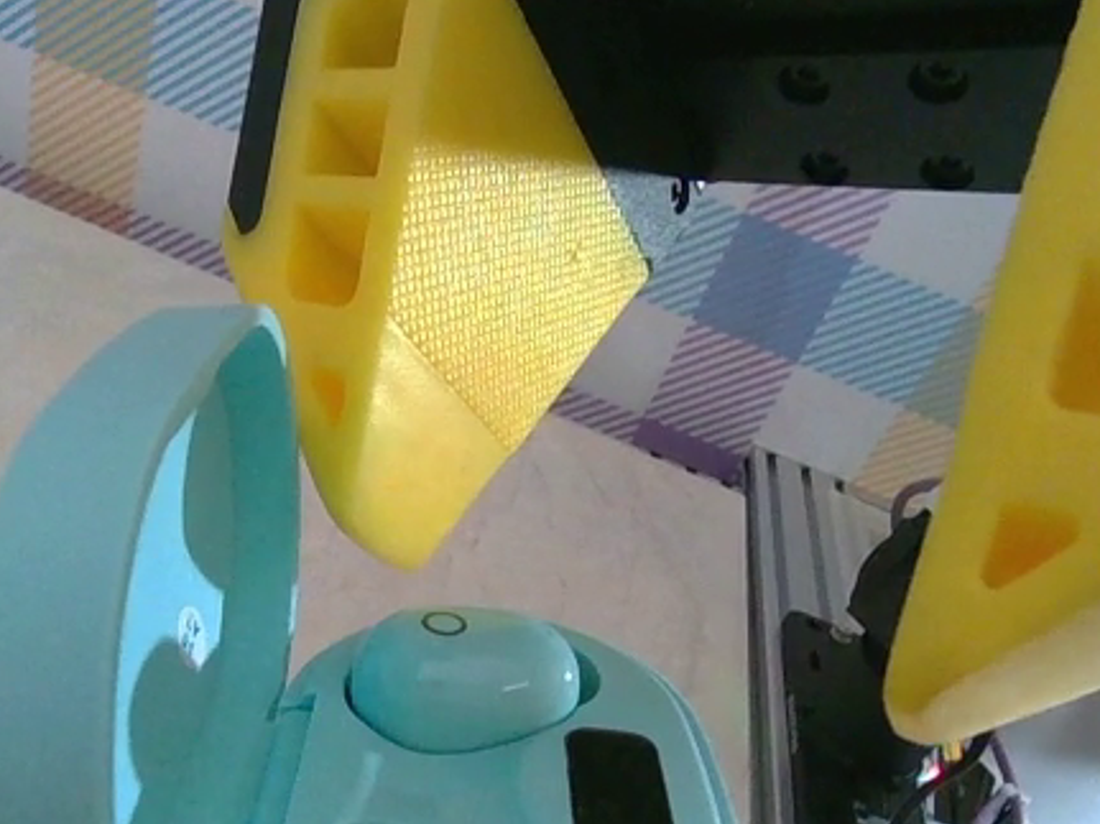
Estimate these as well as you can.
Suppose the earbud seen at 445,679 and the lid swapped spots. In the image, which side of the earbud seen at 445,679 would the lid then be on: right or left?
right
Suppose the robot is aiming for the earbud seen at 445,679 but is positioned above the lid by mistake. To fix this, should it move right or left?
right
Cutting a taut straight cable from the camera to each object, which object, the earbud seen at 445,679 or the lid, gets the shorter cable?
the lid
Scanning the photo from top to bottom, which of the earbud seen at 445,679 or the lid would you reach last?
the earbud
